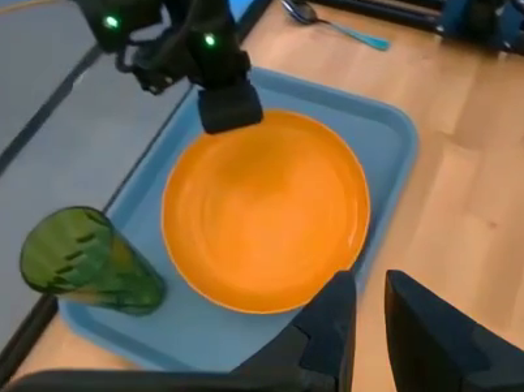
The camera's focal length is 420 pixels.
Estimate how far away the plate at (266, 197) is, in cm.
51.4
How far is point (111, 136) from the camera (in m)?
1.77
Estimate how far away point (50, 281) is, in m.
0.42
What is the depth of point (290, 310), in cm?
51.2
